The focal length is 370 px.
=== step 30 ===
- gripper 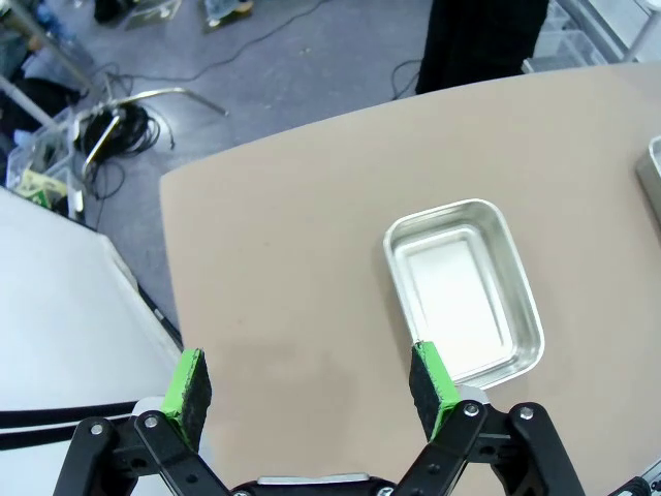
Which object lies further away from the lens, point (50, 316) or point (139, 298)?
point (139, 298)
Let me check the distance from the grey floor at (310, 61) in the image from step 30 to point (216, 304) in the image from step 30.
54.4 inches
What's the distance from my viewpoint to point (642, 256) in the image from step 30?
14.3 inches
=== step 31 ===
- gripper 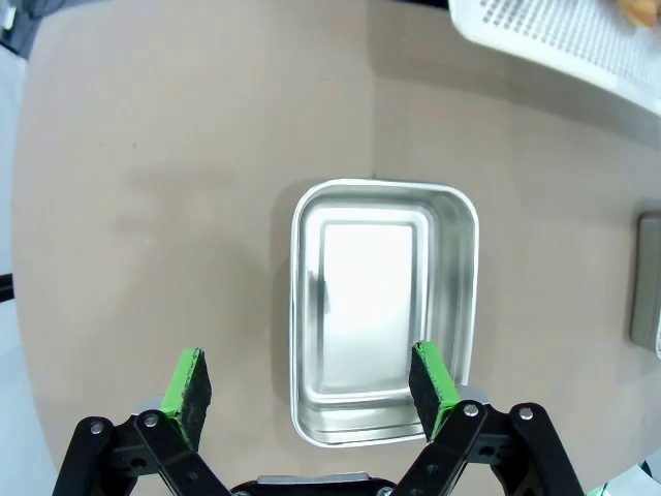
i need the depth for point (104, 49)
9.7 inches
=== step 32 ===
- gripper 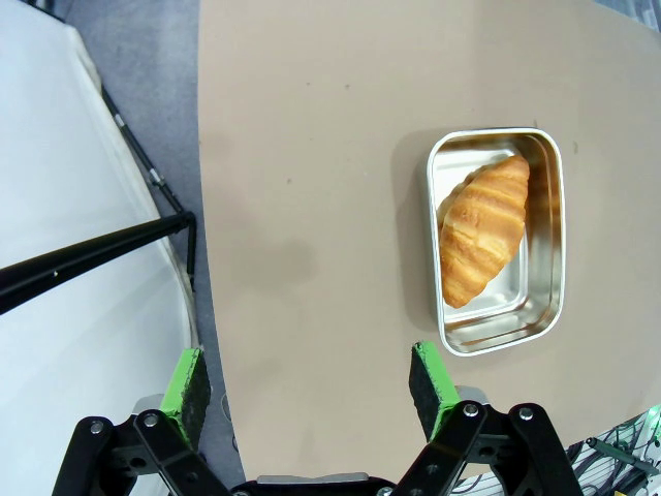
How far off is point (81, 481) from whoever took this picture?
2.6 inches
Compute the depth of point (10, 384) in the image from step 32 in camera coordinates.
16.8 inches
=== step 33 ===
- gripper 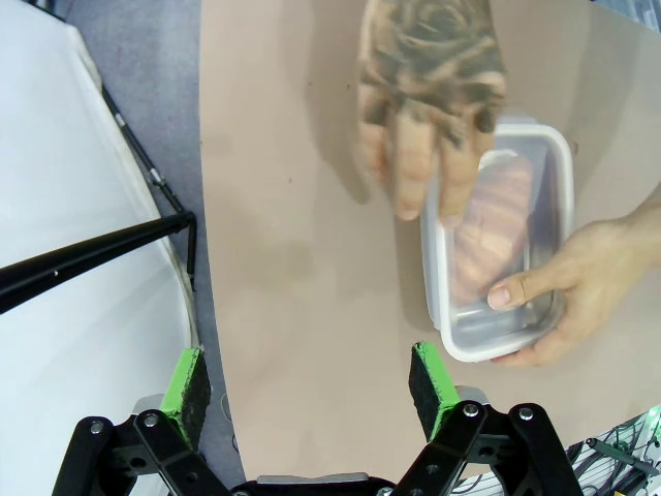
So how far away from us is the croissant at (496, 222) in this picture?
11.5 inches
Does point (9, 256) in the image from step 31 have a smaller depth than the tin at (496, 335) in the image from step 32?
yes
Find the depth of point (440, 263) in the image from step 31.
11.4 inches
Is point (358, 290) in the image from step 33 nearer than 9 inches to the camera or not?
no
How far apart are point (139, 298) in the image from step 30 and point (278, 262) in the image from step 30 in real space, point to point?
38.2 inches
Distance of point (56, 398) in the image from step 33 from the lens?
20.3 inches
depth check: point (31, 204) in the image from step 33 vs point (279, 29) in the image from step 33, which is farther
point (31, 204) in the image from step 33
